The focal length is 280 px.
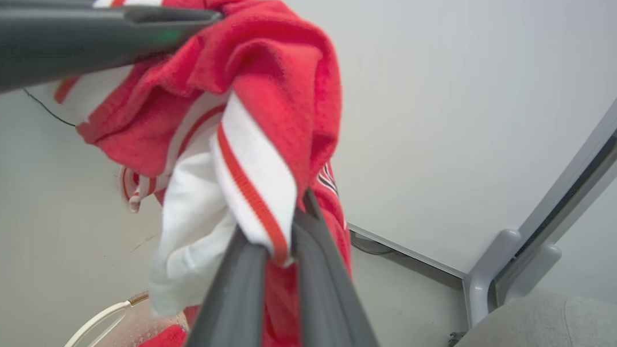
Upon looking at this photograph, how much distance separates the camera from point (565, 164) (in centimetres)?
53.4

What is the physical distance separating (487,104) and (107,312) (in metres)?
0.707

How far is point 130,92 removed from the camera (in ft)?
0.268

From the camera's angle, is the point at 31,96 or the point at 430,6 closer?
the point at 430,6

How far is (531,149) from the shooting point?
54.4cm

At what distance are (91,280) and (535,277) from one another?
3.181 feet

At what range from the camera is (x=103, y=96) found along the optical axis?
81mm

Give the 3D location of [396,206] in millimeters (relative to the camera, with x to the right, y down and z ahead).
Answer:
(209, 80, 704)

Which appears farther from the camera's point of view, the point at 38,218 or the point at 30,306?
the point at 38,218

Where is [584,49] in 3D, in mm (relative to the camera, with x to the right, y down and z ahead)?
(437, -197, 448)

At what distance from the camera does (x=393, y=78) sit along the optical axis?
0.572 m

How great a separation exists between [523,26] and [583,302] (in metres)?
0.414

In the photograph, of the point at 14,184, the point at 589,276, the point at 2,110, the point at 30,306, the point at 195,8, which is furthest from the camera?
the point at 2,110

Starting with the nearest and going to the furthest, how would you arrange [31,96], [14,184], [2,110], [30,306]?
1. [30,306]
2. [14,184]
3. [2,110]
4. [31,96]

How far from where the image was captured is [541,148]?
537mm

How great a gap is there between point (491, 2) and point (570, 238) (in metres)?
0.488

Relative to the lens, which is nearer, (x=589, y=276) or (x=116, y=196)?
(x=589, y=276)

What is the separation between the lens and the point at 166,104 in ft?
0.291

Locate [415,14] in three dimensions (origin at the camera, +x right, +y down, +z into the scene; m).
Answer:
(0.193, -0.289, 0.508)

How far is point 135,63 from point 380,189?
66.4 cm

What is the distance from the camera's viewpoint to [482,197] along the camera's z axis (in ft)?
2.030

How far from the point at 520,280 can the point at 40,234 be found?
44.60 inches

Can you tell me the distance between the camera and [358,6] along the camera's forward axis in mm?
534
